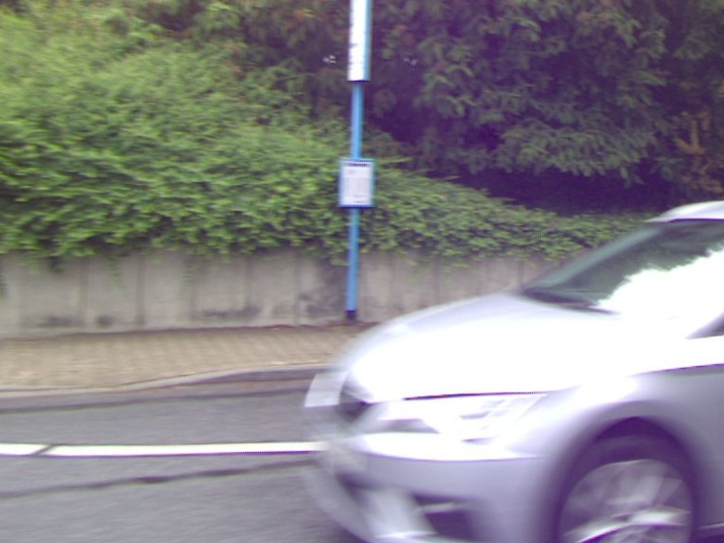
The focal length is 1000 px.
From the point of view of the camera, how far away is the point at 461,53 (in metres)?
10.5

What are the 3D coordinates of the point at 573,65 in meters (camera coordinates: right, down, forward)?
(2.45, -2.28, 11.14)

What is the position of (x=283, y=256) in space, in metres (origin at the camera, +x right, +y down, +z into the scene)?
(-0.76, -0.16, 10.13)

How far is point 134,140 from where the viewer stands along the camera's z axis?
9772 millimetres

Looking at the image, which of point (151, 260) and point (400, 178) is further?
point (400, 178)

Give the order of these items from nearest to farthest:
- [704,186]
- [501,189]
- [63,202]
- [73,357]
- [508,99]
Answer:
[73,357]
[63,202]
[508,99]
[501,189]
[704,186]

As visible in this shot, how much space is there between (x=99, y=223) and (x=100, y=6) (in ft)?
9.55

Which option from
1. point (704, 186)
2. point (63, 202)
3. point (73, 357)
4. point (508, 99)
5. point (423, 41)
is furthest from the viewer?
point (704, 186)

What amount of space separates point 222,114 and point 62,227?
2.03 m

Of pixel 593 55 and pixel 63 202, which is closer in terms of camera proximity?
pixel 63 202

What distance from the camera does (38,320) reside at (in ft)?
31.2

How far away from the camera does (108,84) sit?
994 centimetres

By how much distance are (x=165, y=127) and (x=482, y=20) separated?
3374 millimetres

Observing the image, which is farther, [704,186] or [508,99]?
[704,186]

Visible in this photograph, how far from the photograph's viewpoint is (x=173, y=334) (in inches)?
368

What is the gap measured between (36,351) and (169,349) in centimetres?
102

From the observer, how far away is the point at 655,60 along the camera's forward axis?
40.0 feet

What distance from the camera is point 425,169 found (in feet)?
39.9

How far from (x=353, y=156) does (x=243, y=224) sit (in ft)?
4.16

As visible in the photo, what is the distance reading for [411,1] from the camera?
33.4 ft

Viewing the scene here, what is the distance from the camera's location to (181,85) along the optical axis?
10.3m

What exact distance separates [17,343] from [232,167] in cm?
243

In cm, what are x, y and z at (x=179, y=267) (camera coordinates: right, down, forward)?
(-171, -5, 983)
